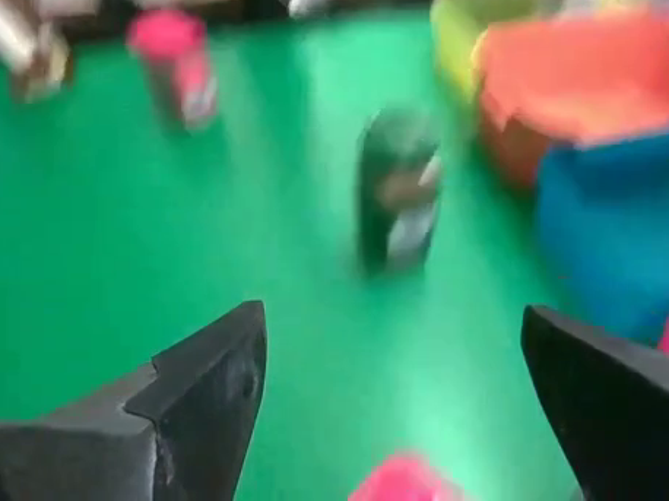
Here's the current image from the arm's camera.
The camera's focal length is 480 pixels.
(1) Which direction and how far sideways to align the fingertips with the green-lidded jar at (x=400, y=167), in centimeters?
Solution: right 1.6
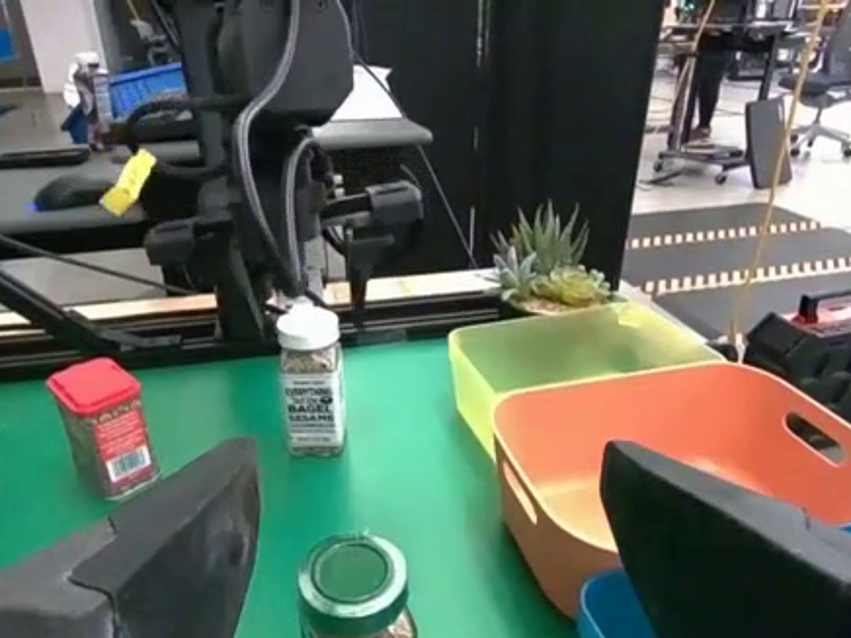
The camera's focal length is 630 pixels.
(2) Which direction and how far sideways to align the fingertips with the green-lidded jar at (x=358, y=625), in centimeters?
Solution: left 1.9
